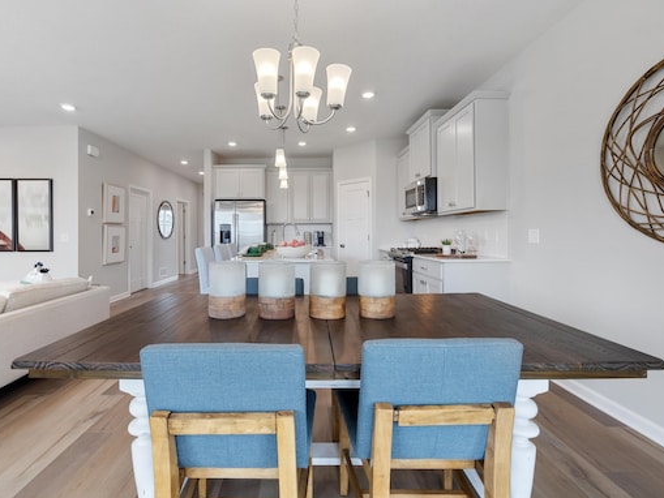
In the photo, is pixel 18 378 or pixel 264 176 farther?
pixel 264 176

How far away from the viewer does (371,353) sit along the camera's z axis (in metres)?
0.92

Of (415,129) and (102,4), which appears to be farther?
(415,129)

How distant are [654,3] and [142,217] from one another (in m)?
7.27

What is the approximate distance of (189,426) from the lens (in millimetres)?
873

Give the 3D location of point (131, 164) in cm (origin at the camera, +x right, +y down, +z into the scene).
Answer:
(-374, -156, 612)

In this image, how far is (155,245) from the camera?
720 centimetres

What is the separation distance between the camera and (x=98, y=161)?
16.9 ft

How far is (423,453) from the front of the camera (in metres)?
1.06

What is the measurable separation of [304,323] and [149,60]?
117 inches

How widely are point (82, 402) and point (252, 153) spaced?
17.0 feet

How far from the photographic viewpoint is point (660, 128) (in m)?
2.00

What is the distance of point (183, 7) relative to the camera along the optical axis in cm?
228

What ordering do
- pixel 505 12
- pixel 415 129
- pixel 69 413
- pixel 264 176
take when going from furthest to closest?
1. pixel 264 176
2. pixel 415 129
3. pixel 505 12
4. pixel 69 413

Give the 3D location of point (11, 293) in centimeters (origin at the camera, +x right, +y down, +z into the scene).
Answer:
(-221, 31, 222)

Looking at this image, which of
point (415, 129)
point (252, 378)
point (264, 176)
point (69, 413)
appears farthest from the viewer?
point (264, 176)

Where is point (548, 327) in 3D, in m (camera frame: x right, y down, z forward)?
(0.80, 0.29, 1.35)

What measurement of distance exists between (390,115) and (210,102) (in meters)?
2.30

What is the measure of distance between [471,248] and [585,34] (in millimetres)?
2072

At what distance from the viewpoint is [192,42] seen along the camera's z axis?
2.71 meters

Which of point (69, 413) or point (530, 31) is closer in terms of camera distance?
point (69, 413)

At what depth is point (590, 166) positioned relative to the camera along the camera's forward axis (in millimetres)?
2481

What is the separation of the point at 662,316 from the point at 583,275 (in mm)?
520
